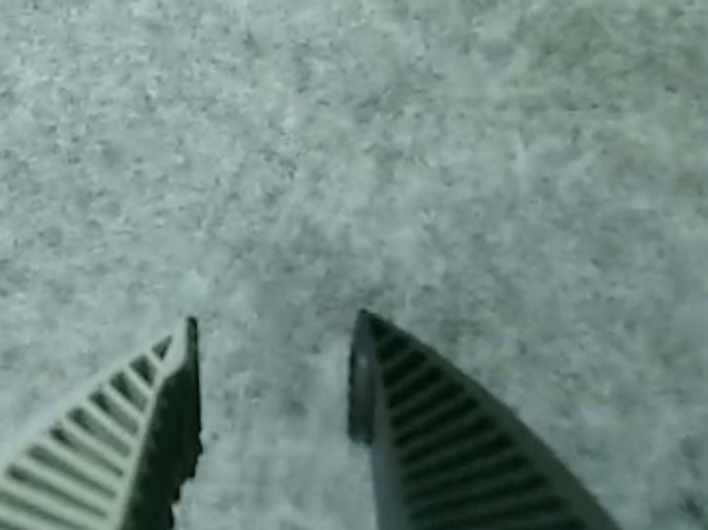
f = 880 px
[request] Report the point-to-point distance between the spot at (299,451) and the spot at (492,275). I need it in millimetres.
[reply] 48mm
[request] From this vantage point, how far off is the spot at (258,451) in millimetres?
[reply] 164mm
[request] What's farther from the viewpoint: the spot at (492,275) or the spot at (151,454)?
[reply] the spot at (492,275)
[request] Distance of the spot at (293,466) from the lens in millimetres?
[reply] 164mm
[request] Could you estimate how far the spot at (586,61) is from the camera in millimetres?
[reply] 175mm
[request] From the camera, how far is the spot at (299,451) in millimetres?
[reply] 164mm
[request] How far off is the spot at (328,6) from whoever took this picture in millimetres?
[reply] 170mm
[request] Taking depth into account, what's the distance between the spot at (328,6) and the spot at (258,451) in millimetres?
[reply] 86mm
